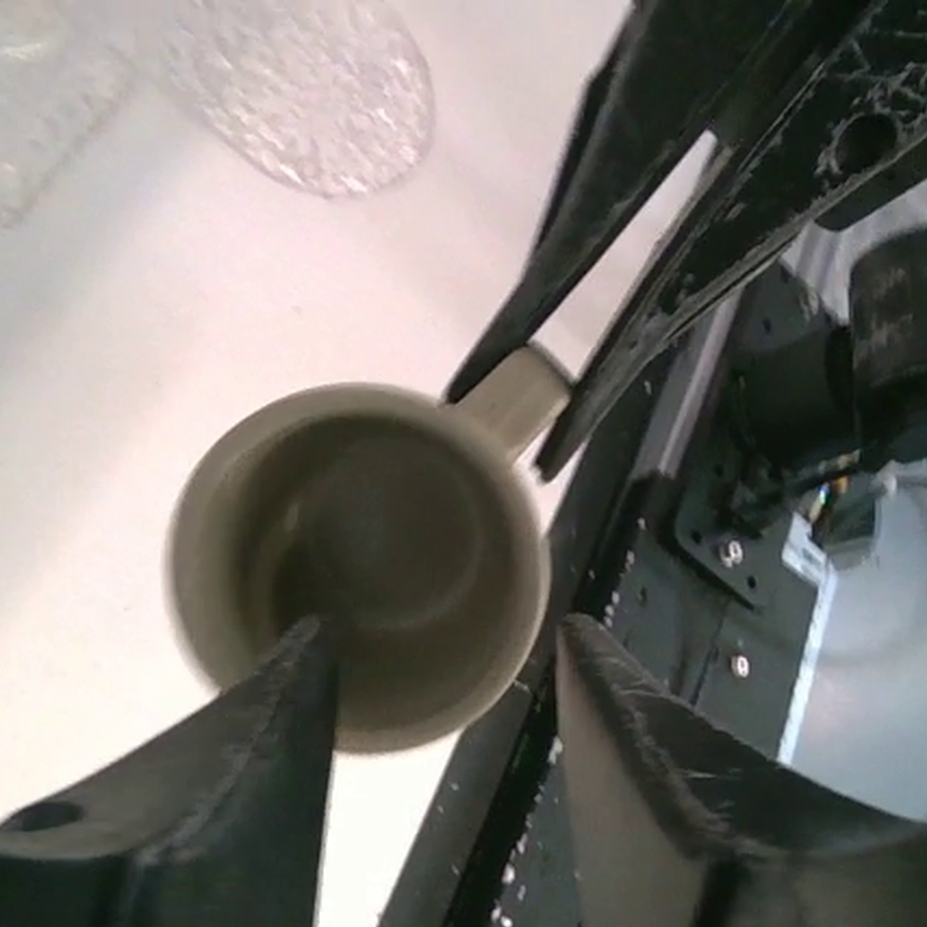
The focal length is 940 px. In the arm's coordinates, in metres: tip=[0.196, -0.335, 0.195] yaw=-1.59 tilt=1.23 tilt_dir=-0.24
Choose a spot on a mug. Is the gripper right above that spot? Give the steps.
Mug: pixel (354, 519)
Spot straight below the gripper: (154, 719)
Error right in the picture ≈ -0.003 m
Error up in the picture ≈ 0.027 m
Picture right, in the arm's axes = (cos(yaw), sin(yaw)) = (cos(-1.59), sin(-1.59)) = (-0.019, -1.000)
Picture up, in the arm's axes = (-sin(yaw), cos(yaw)) = (1.000, -0.019)
Move = error right * picture right + error up * picture up = -0.003 * (-0.019, -1.000) + 0.027 * (1.000, -0.019) = (0.027, 0.002) m
Target = tip + move = (0.196, -0.335) + (0.027, 0.002) = (0.223, -0.333) m
Length of the move = sqrt(0.027^2 + 0.002^2) = 0.027 m
Lined up (within 0.02 m)? 0.027 >= 0.02, so no
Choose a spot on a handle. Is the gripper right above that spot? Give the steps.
Handle: pixel (513, 402)
Spot straight below the gripper: (154, 719)
Error right in the picture ≈ 0.013 m
Error up in the picture ≈ 0.043 m
Picture right, in the arm's axes = (cos(yaw), sin(yaw)) = (cos(-1.59), sin(-1.59)) = (-0.019, -1.000)
Picture up, in the arm's axes = (-sin(yaw), cos(yaw)) = (1.000, -0.019)
Move = error right * picture right + error up * picture up = 0.013 * (-0.019, -1.000) + 0.043 * (1.000, -0.019) = (0.043, -0.014) m
Target = tip + move = (0.196, -0.335) + (0.043, -0.014) = (0.239, -0.349) m
Length of the move = sqrt(0.043^2 + (-0.014)^2) = 0.045 m
Lined up (within 0.02 m)? 0.045 >= 0.02, so no
